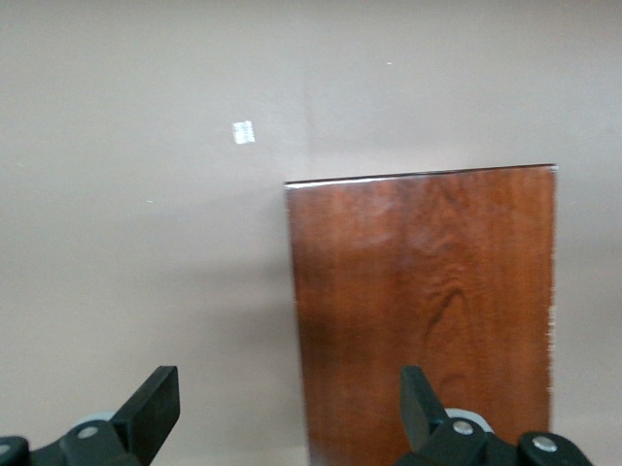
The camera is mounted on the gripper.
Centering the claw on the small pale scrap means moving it 91mm left and 181mm up.
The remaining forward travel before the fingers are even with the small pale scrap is 388mm.
